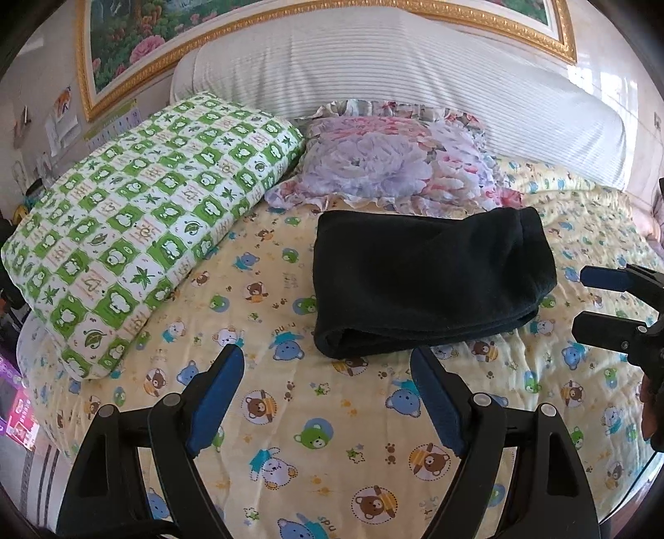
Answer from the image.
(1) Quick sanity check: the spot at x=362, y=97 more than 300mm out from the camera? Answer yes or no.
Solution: yes
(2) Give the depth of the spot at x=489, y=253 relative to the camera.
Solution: about 206mm
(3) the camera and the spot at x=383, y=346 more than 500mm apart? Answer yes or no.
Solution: no
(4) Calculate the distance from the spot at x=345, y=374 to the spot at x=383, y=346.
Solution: about 40mm
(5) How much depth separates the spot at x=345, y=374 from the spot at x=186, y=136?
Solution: about 159mm
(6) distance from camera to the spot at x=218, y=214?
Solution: about 347mm
